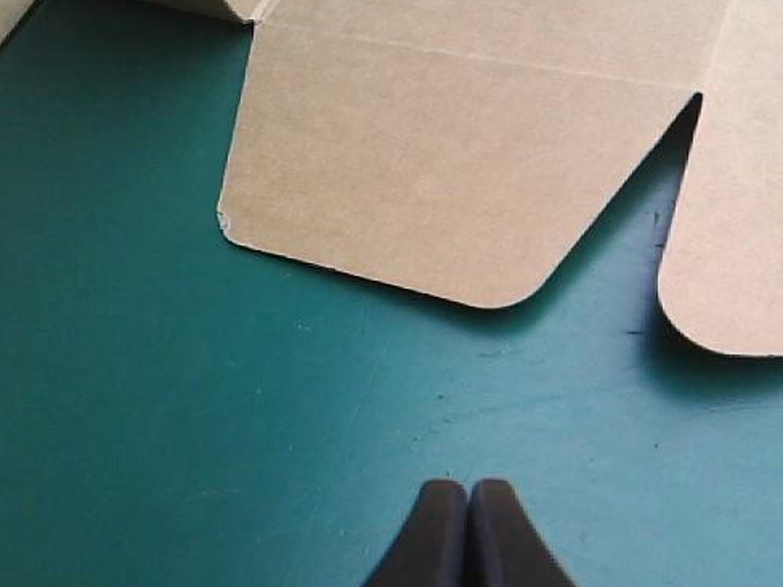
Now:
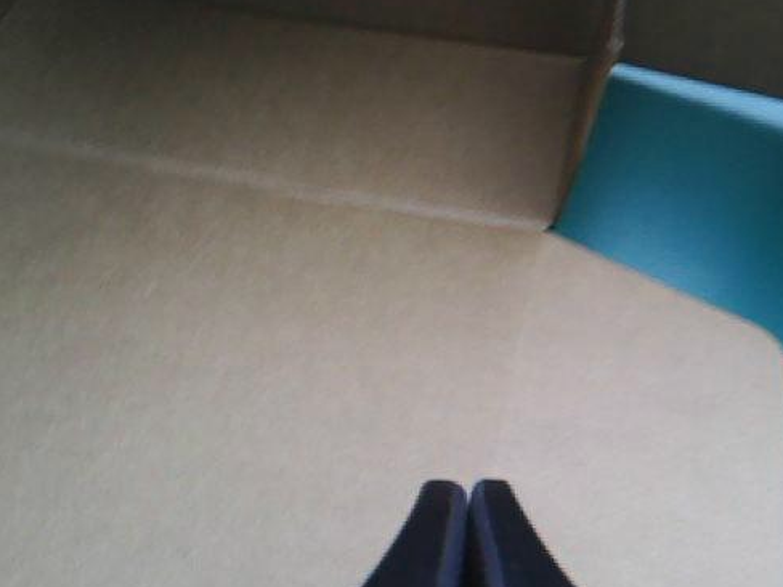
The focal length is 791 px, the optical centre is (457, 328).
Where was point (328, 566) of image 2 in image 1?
hidden
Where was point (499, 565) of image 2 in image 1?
on the gripper
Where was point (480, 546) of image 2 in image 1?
on the gripper
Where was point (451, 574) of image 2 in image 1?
on the gripper
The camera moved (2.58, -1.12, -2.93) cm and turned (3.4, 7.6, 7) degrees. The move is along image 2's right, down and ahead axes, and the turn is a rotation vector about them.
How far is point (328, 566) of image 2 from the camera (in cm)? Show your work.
Same point in image 1: hidden, so can't triangulate
Estimated depth ≈ 25.7 cm
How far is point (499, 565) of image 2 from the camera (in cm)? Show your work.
Same point in image 1: it moves with the camera, so can't triangulate
Estimated depth ≈ 9.2 cm
